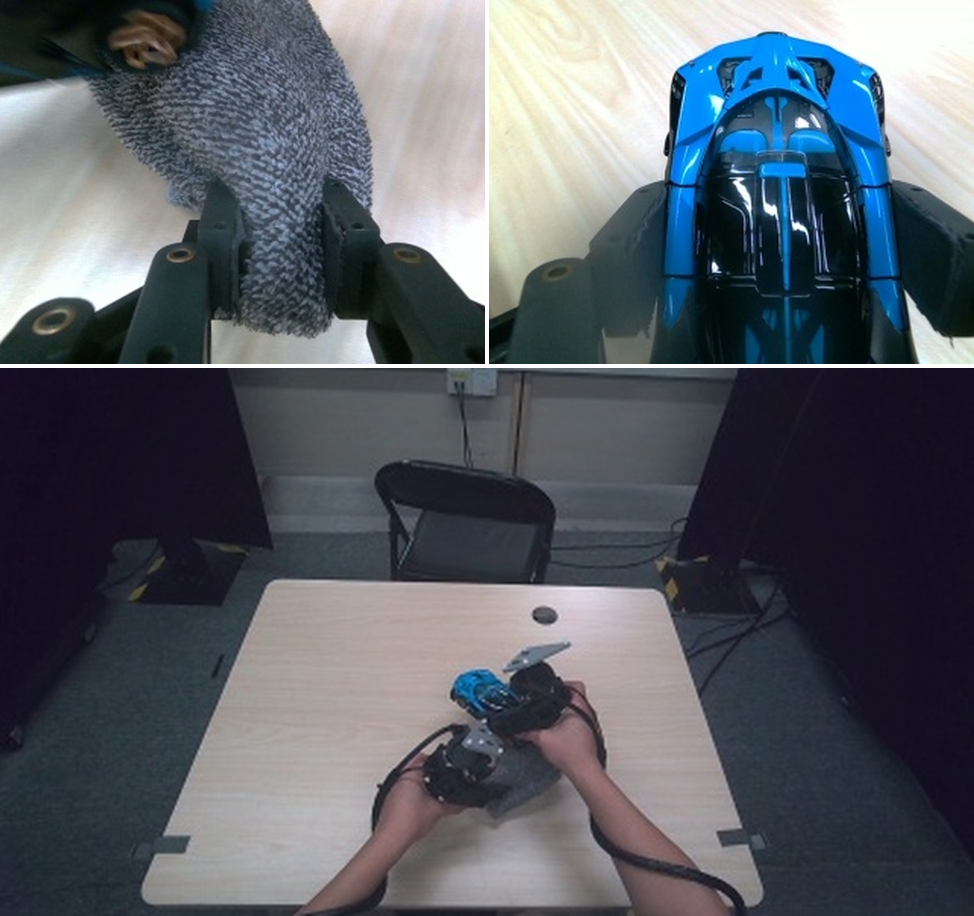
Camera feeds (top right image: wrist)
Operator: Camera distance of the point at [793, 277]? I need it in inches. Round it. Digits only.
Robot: 3
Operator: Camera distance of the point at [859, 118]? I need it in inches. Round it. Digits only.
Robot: 3
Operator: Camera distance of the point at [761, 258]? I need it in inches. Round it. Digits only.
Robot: 3
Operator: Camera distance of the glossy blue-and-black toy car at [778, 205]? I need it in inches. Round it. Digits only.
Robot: 3
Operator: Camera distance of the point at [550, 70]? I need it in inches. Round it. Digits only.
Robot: 10
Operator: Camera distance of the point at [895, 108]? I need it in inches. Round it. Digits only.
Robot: 8
